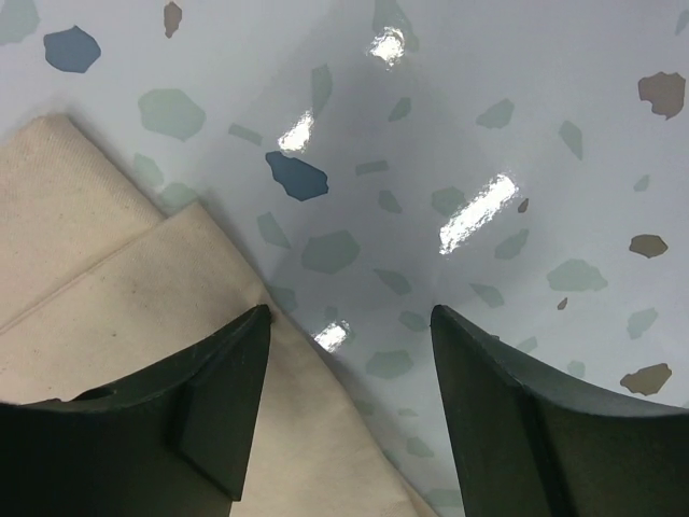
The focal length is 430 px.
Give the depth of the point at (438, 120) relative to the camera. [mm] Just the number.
132

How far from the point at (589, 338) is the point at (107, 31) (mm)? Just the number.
192

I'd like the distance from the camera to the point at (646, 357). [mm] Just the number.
165

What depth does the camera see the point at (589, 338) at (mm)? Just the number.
161

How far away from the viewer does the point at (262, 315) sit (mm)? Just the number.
138

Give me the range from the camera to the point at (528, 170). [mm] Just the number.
138

